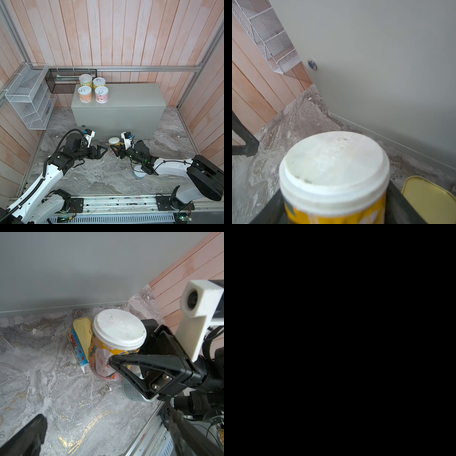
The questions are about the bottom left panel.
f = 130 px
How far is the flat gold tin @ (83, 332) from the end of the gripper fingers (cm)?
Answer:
20.9 cm
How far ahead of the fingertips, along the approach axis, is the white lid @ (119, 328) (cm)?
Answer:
7.6 cm
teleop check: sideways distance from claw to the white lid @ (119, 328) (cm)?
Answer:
right 1.6 cm
